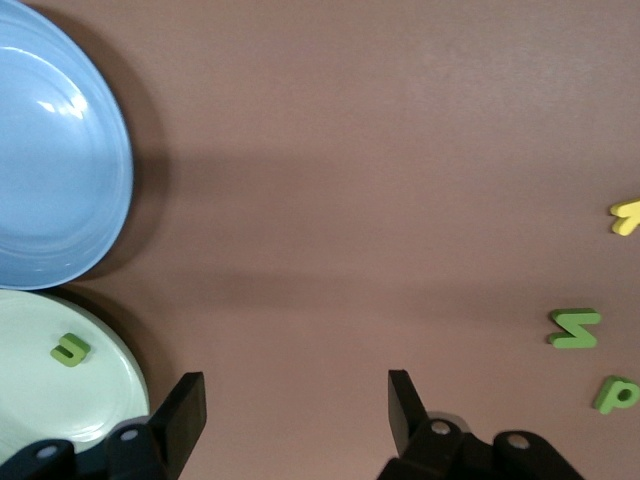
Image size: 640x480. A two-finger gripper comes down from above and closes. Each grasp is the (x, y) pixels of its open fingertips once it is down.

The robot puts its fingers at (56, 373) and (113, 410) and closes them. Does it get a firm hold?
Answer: No

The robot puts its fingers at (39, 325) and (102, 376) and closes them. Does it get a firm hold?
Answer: Yes

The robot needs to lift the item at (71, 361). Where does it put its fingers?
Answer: [[50, 333], [98, 364]]

